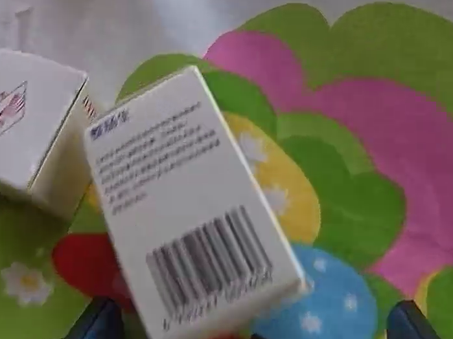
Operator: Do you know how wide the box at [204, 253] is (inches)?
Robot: 1.5 inches
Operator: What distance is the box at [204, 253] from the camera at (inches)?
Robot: 3.5 inches
